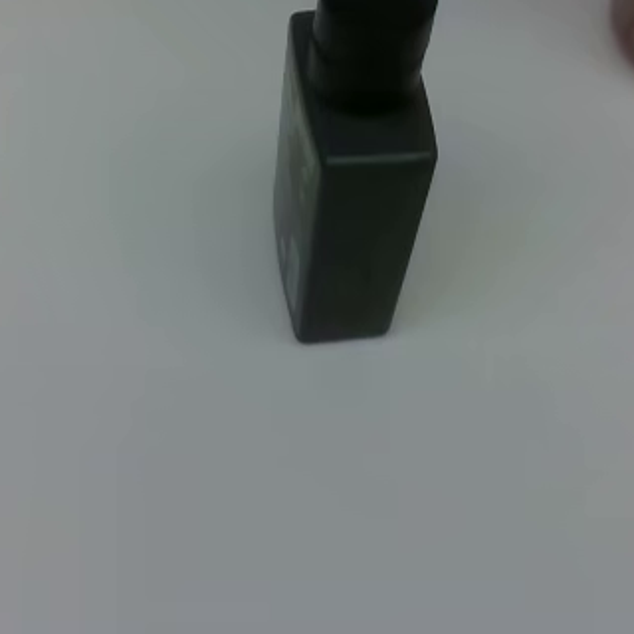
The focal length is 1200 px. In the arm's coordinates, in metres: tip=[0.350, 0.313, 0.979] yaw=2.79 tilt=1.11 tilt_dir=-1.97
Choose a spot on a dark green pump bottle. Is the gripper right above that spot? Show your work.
Dark green pump bottle: at (355, 171)
Going straight down, the gripper lands: below the image
Error right in the image ≈ 0.031 m
Error up in the image ≈ 0.157 m
Image right, in the arm's axes = (cos(yaw), sin(yaw)) = (cos(2.79), sin(2.79)) = (-0.939, 0.344)
Image up, in the arm's axes = (-sin(yaw), cos(yaw)) = (-0.344, -0.939)
Move = error right × image right + error up × image up = 0.031 × (-0.939, 0.344) + 0.157 × (-0.344, -0.939) = (-0.083, -0.137) m
Target = tip + move = (0.350, 0.313) + (-0.083, -0.137) = (0.267, 0.176) m
Length of the move = √((-0.083)² + (-0.137)²) = 0.160 m
Lined up (within 0.02 m)? 0.160 ≥ 0.02, so no
